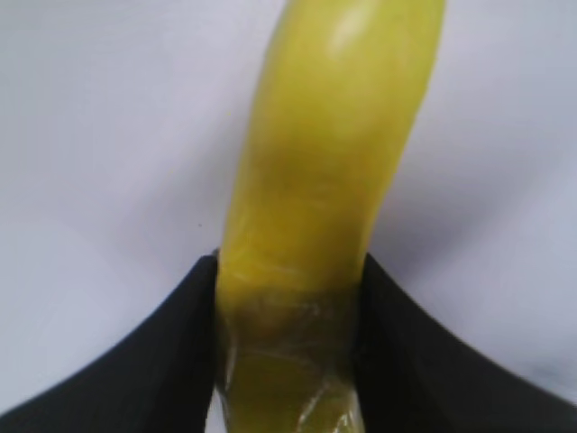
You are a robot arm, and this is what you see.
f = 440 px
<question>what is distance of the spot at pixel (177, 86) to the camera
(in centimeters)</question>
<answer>12.5 centimeters or so.</answer>
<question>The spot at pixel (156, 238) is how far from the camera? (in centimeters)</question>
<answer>It's about 14.0 centimeters away.</answer>
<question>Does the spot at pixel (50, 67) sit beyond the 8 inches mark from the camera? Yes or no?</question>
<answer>No.</answer>
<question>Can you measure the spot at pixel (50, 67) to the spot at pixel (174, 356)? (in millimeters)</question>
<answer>Estimated: 96 millimeters.</answer>
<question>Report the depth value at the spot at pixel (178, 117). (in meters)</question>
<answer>The spot at pixel (178, 117) sits about 0.128 meters away.</answer>
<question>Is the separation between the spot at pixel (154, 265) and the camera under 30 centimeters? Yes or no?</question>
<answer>Yes.</answer>
